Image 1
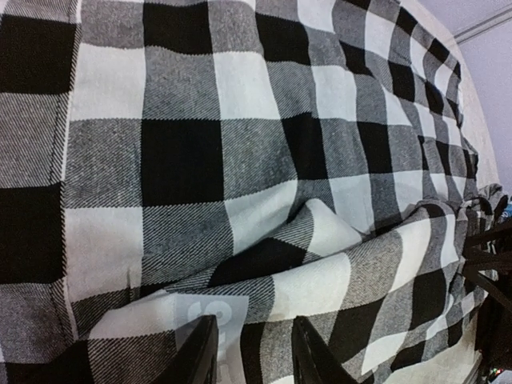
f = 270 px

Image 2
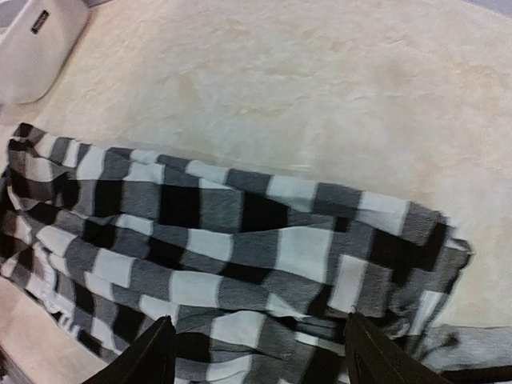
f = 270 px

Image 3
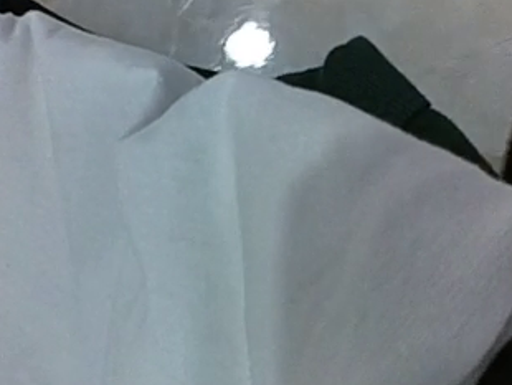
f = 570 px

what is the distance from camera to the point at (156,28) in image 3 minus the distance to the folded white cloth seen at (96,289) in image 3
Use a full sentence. Behind the folded white cloth seen at (96,289) in image 3, at a greater camera distance, sits the point at (156,28) in image 3, by 0.05 metres.
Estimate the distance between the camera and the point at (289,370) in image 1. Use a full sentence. Measured from the camera, the point at (289,370) in image 1 is 0.11 metres away.
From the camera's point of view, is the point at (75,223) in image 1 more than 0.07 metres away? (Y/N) Y
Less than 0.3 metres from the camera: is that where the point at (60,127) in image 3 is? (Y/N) Y
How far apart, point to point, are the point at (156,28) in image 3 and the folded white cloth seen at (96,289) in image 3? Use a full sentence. The point at (156,28) in image 3 and the folded white cloth seen at (96,289) in image 3 are 0.10 metres apart.
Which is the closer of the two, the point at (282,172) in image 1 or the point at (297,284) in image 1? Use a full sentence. When the point at (282,172) in image 1 and the point at (297,284) in image 1 are compared by distance to the camera, the closer is the point at (297,284) in image 1.
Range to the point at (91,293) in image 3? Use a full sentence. The distance between the camera and the point at (91,293) in image 3 comes out to 0.16 metres.
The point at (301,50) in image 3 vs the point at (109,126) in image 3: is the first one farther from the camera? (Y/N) Y
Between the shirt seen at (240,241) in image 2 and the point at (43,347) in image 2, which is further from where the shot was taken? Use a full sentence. In terms of distance to the camera, between the point at (43,347) in image 2 and the shirt seen at (240,241) in image 2 the larger belongs to the point at (43,347) in image 2.
